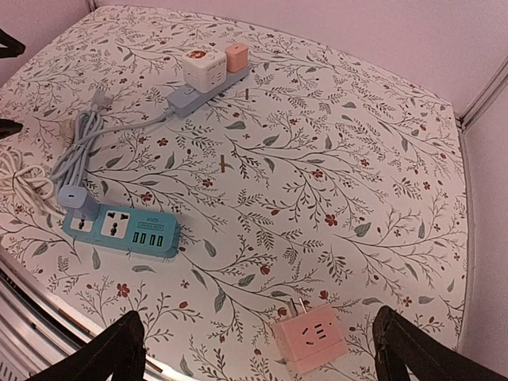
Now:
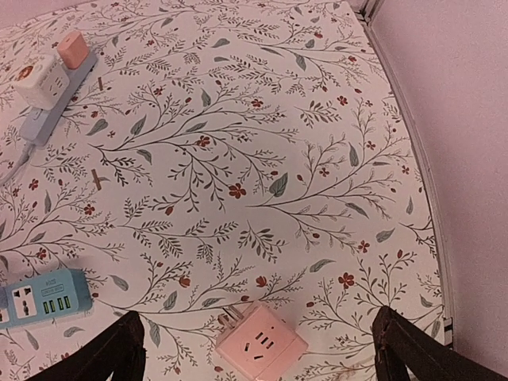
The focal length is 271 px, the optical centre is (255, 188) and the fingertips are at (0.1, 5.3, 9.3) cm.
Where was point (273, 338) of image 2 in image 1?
[327, 332]
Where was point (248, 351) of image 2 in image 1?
[304, 334]
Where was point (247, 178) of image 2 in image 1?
[341, 214]
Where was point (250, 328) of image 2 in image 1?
[314, 317]
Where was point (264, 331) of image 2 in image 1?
[323, 324]
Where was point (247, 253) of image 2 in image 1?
[321, 269]
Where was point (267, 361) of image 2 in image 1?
[314, 349]
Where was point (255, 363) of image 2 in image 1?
[305, 348]
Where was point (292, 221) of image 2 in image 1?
[363, 259]
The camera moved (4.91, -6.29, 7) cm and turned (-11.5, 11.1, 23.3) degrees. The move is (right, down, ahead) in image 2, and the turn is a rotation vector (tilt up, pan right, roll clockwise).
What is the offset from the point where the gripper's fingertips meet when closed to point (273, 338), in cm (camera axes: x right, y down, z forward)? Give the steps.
In image 1: (327, 332)
Lens distortion: significant, but it mostly cancels in the depth
With the camera's turn undone = (327, 332) rotated by (11.5, -11.1, -23.3) degrees = (306, 240)
Disparity in y = 240 - 338 = -98 px
Pixels from centre = 240 - 188 = 52 px
Depth = (focal length * move down - pixels from centre * move ahead) / disparity = (271 * (-6.29) - 52 * 7) / (-98) = (-1704.59 - 364) / (-98) = -2068.59 / (-98) = 21.1 cm
Right of the camera ≈ 1.6 cm
Down from the camera ≈ 13.1 cm
From the fingertips = (right, down, depth) - fingertips = (1.6, 13.1, 21.1) - (0.1, 5.3, 9.3) = (1.5, 7.8, 11.8) cm
Between the fingers? no
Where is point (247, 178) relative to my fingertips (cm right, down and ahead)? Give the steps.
In image 1: (341, 214)
Lens distortion: small
With the camera's turn undone = (341, 214) rotated by (11.5, -11.1, -23.3) degrees = (280, 136)
Disparity in y = 136 - 178 = -42 px
Pixels from centre = 136 - 188 = -52 px
Depth = (focal length * move down - pixels from centre * move ahead) / disparity = (271 * (-6.29) - (-52) * 7) / (-42) = (-1704.59 - (-364)) / (-42) = -1340.59 / (-42) = 31.9 cm
Right of the camera = (x - centre x) * depth / focal length = (247 - 255) * 31.9 / 271 = -0.9 cm
Down from the camera = (y - centre y) * depth / focal length = (178 - 188) * 31.9 / 271 = -1.2 cm
From the fingertips = (right, down, depth) - fingertips = (-0.9, -1.2, 31.9) - (0.1, 5.3, 9.3) = (-1.0, -6.5, 22.6) cm
Between the fingers? no
